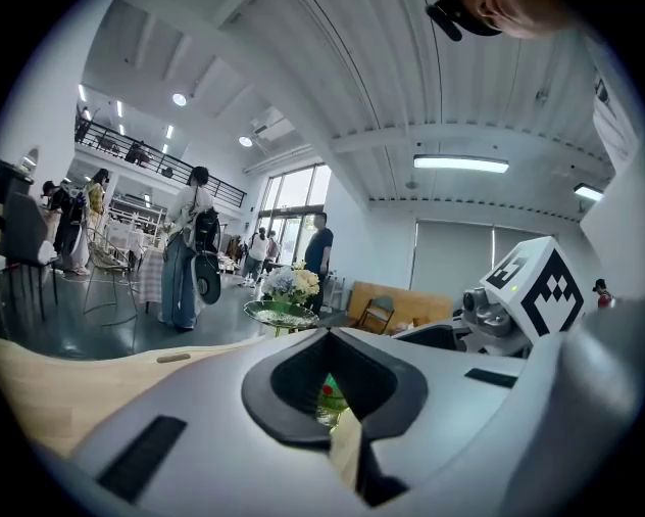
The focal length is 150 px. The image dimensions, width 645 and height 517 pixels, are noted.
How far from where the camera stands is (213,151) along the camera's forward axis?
4.13m

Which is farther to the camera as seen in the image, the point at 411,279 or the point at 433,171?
the point at 411,279

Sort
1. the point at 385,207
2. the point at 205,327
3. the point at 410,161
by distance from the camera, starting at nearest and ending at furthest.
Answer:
the point at 205,327
the point at 410,161
the point at 385,207

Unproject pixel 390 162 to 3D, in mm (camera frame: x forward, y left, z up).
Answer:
(2052, -1056, 1488)

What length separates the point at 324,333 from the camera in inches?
3.81

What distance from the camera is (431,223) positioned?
290.5cm

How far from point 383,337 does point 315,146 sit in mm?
2217

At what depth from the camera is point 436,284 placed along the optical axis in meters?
2.72

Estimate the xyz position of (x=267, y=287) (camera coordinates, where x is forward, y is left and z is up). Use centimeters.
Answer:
(54.6, 20.0, -10.7)

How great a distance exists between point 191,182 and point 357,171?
2.44 m

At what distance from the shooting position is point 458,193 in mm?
2236

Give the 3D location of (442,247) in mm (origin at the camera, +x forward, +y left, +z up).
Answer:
(2750, -2517, 216)

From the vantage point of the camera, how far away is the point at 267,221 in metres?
5.32

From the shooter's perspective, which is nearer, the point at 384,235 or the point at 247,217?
the point at 384,235

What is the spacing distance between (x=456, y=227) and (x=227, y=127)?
280.86 inches

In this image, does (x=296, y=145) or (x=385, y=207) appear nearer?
(x=385, y=207)

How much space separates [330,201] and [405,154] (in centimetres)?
239.6

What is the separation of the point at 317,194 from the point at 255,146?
3.29 m

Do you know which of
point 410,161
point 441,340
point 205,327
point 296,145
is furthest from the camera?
point 296,145

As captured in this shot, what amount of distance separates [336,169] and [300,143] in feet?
10.26

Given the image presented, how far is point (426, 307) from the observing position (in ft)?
8.52

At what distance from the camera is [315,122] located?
4.775 feet

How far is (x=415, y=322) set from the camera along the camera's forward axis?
80.89 inches
